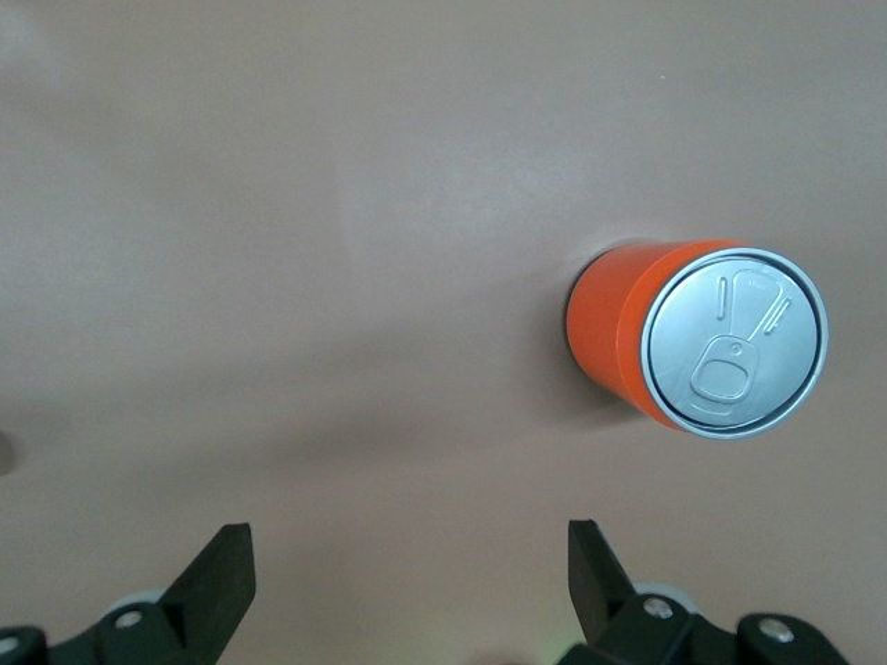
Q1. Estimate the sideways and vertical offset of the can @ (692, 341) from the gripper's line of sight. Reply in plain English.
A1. 22.0cm to the right and 2.1cm up should do it.

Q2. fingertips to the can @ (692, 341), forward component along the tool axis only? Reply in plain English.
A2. Looks like 28.7cm.

